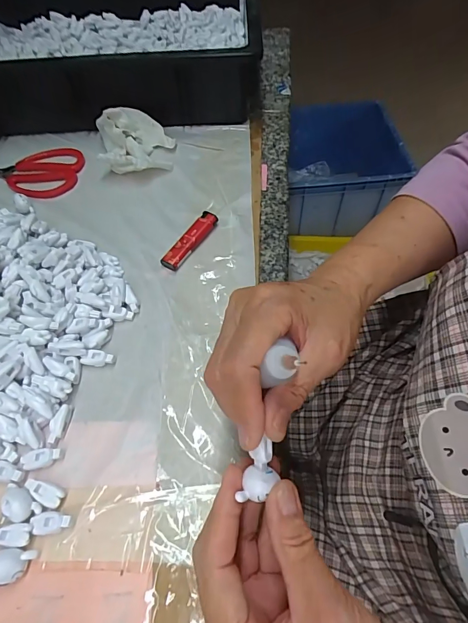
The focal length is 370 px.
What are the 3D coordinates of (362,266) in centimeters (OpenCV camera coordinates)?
(8.7, -3.1, 25.1)

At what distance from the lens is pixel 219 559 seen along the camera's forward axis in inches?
6.59

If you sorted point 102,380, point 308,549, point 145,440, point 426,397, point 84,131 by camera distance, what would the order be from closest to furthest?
point 308,549
point 426,397
point 145,440
point 102,380
point 84,131

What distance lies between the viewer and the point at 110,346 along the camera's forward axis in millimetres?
321

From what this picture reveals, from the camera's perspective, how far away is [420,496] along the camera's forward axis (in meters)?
0.21

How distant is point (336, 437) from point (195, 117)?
1.416 ft

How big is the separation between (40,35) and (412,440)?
815mm

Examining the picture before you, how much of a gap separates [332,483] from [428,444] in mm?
154

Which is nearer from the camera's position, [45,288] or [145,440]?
[145,440]

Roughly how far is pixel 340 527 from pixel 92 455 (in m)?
0.21

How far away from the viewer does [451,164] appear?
311mm

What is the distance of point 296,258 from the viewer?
4.303 feet

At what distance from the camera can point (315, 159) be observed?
5.213 ft

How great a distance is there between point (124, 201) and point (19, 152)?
200 millimetres

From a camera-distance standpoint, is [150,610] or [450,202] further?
[450,202]

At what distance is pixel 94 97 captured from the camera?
469 millimetres

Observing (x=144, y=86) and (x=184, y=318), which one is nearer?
(x=184, y=318)

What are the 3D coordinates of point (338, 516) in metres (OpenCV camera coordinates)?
(0.089, 0.176, 0.318)

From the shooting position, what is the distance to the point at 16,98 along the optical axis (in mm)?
488

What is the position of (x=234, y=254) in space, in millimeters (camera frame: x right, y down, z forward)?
(0, -56, 369)

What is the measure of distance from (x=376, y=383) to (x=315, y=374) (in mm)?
186

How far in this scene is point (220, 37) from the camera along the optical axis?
542mm

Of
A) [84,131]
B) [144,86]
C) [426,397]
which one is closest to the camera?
[426,397]
